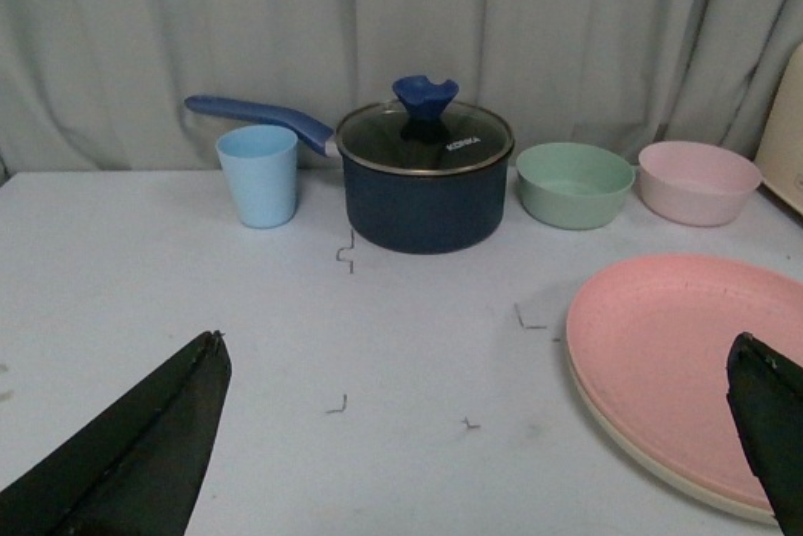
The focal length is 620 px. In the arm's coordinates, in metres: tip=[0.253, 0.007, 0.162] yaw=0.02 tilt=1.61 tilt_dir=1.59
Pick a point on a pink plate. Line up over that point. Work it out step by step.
Pink plate: at (653, 323)
Going straight down, the gripper lands: below the image
Error right in the image ≈ 0.184 m
Error up in the image ≈ 0.294 m
Image right, in the arm's axes = (cos(yaw), sin(yaw)) = (cos(0.02), sin(0.02)) = (1.000, 0.020)
Image up, in the arm's axes = (-sin(yaw), cos(yaw)) = (-0.020, 1.000)
Move = error right × image right + error up × image up = 0.184 × (1.000, 0.020) + 0.294 × (-0.020, 1.000) = (0.178, 0.298) m
New position = tip + move = (0.253, 0.007) + (0.178, 0.298) = (0.431, 0.305) m
Length of the move = √(0.178² + 0.298²) = 0.347 m
Lined up before moving (within 0.02 m)? 0.347 ≥ 0.02, so no
